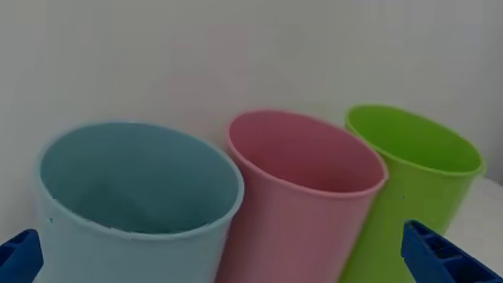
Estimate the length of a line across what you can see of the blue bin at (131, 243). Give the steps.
Real size ~ 13.1 cm
Opposite edges: (42, 276), (213, 277)
Apparent size = sqrt((213 - 42)**2 + (277 - 276)**2) = 171 px
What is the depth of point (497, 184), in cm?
104.0
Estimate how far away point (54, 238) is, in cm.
33.9
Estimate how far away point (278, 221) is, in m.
0.433
